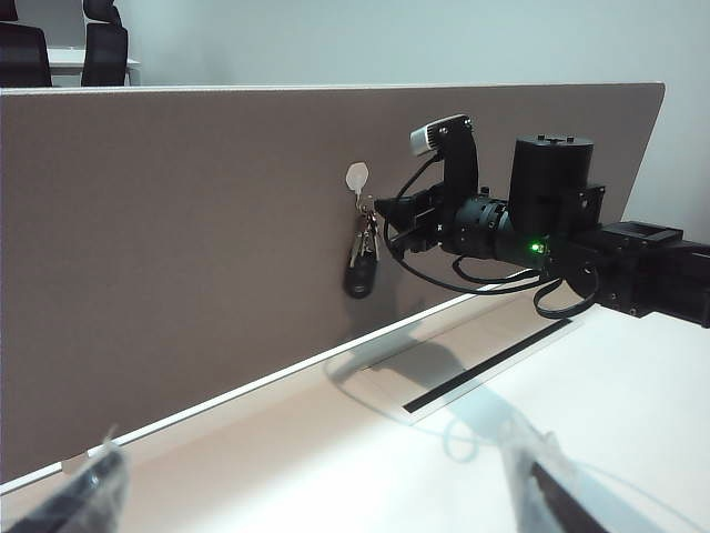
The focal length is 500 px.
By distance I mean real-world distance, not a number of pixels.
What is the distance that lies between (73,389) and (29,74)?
2.316 m

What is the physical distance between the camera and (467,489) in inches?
19.60

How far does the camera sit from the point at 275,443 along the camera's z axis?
0.526m

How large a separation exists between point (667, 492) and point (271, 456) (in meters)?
0.404

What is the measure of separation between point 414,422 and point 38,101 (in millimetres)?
459

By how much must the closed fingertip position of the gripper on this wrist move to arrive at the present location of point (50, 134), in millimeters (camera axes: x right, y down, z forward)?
(-206, -129, 252)

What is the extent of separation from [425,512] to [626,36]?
1.106 m

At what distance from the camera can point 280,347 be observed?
1.894ft

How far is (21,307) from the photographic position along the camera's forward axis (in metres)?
0.380

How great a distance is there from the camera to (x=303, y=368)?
63.8 centimetres

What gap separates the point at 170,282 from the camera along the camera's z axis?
0.454 m

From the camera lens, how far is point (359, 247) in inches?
23.13

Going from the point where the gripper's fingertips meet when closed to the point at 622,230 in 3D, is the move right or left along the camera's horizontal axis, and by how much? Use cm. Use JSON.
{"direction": "right", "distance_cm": 20.4}

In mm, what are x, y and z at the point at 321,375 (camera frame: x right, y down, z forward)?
(-54, 135, 628)

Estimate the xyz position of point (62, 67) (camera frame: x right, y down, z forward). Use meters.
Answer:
(-1.733, -1.152, 2.901)

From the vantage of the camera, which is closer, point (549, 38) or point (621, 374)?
point (621, 374)

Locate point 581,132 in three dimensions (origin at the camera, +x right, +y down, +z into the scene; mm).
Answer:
(348, -216, 810)

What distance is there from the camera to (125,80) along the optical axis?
288.2 cm

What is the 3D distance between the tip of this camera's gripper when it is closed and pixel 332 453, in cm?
45.5

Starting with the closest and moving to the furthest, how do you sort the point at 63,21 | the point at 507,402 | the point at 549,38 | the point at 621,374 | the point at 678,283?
1. the point at 678,283
2. the point at 507,402
3. the point at 621,374
4. the point at 549,38
5. the point at 63,21

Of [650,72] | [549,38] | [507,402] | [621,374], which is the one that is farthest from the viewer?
[549,38]

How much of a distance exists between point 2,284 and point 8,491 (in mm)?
203

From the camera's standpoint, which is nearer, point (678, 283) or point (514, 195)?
point (678, 283)

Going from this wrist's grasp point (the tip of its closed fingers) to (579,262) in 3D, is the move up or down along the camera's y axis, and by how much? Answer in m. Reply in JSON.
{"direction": "up", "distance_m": 0.042}

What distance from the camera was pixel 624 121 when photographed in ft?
2.894

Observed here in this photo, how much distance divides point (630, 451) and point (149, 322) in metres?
0.524

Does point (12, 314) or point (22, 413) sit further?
point (22, 413)
